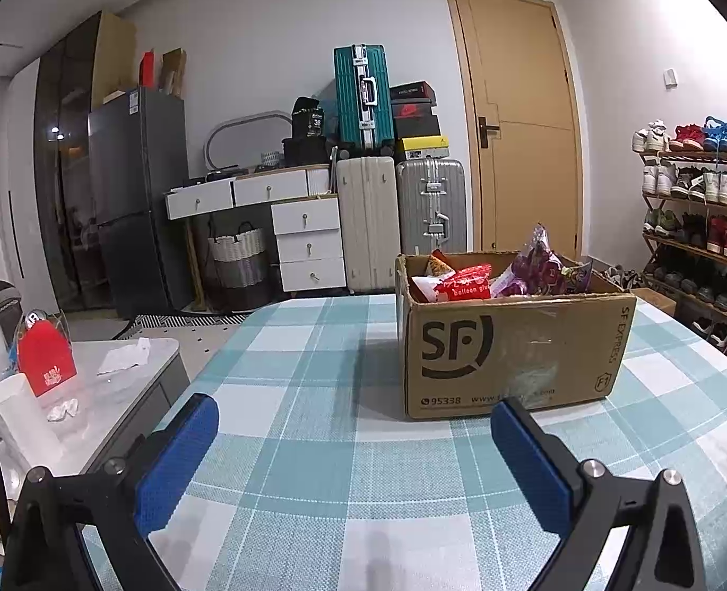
Where along the depth axis is point (187, 320), counting from the camera?
[A] 3.8 metres
[B] 2.0 metres
B
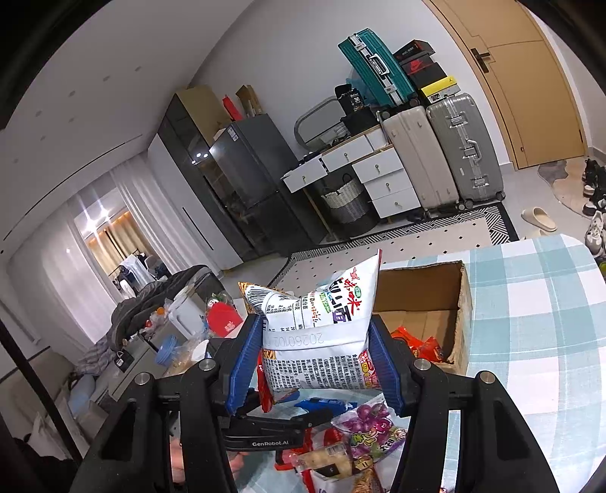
Where along the depth axis is point (444, 179), counting from the camera?
[A] 1.5 metres
[B] 0.7 metres
[C] 1.0 metres
A
